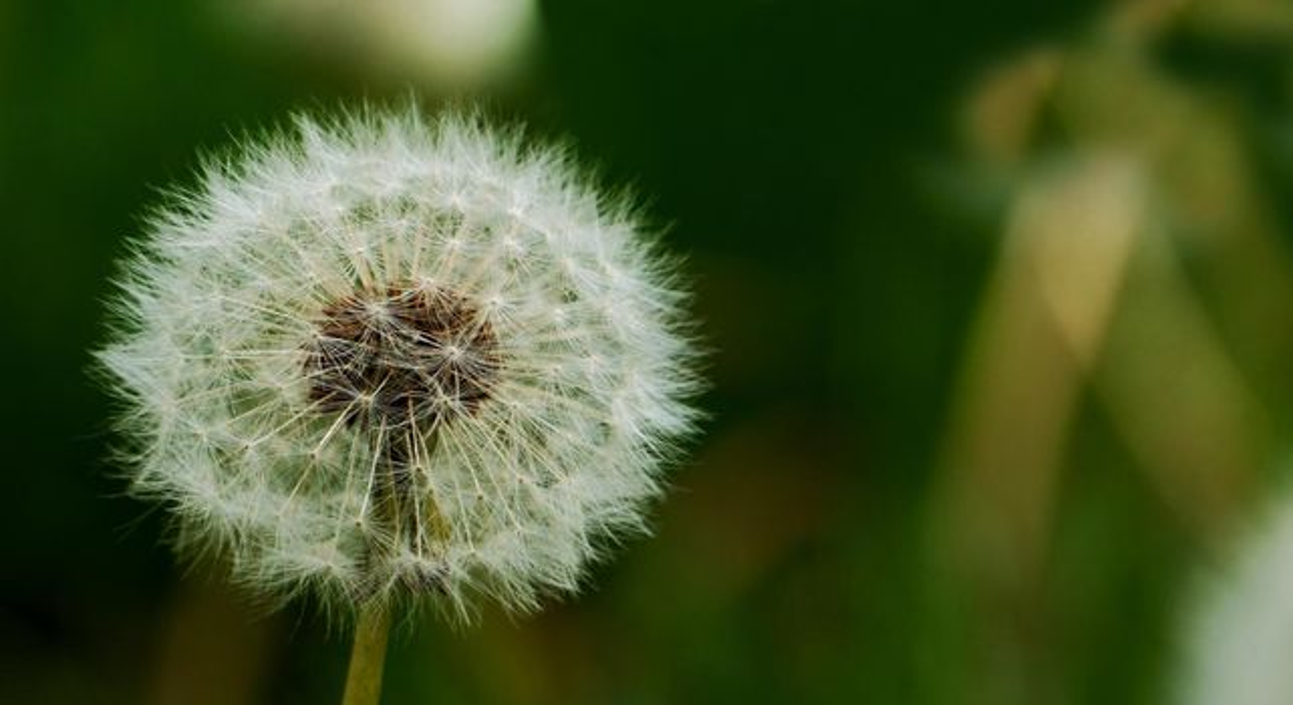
<question>Does the dandelion center at (401, 357) lie beyond 4 inches of the camera? (Y/N)</question>
<answer>Y</answer>
<question>What's the distance to the white fluffy sphere at (401, 363) from the camera position?</question>
<answer>About 7.6 inches.</answer>
<question>Given the point at (532, 176) and the point at (395, 462), return the one closer to the camera.</question>
<answer>The closer one is the point at (395, 462).</answer>
